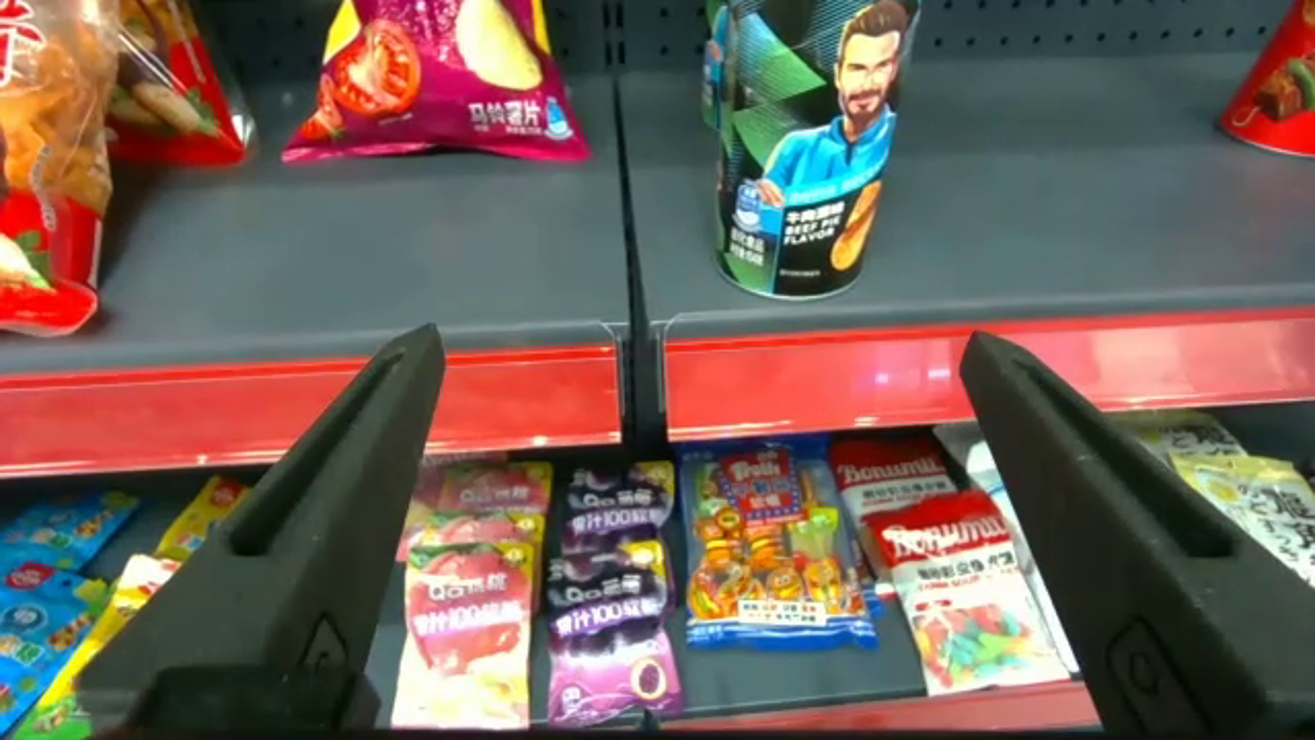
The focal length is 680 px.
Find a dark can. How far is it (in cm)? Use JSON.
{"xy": [814, 52], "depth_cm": 21.2}
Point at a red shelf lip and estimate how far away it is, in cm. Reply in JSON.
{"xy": [198, 414], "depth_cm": 25.9}
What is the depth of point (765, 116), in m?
0.23
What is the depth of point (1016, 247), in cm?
30.5
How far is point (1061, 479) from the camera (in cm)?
9.5
